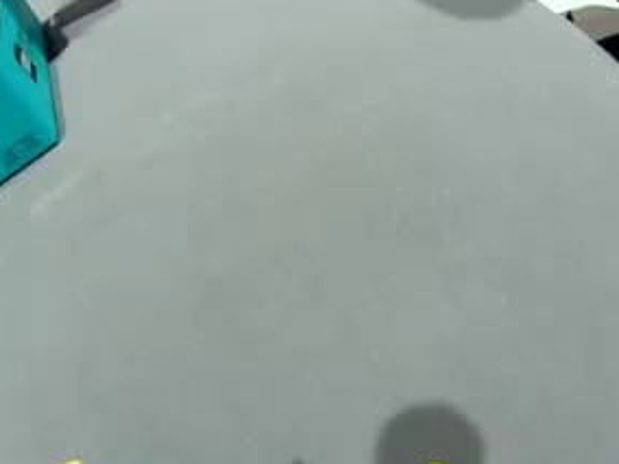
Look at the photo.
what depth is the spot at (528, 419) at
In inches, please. 10.8 inches
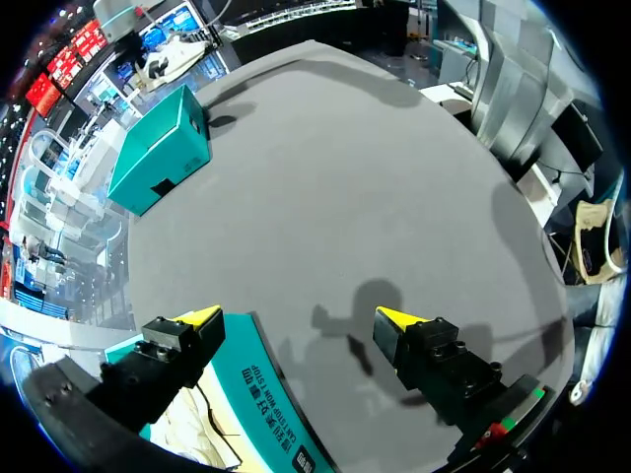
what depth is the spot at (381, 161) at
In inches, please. 14.5 inches
